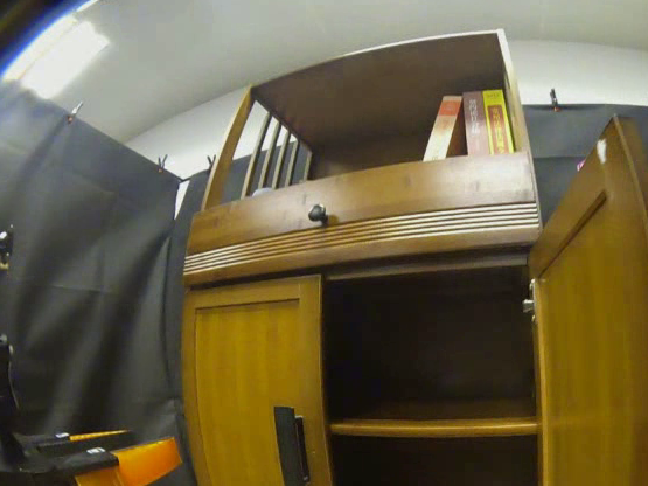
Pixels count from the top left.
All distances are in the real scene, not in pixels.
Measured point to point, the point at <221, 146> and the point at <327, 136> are 387 millimeters apart.
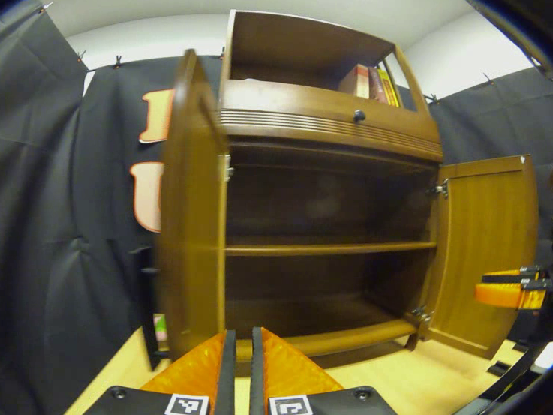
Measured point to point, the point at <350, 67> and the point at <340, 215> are 727 millimeters apart.
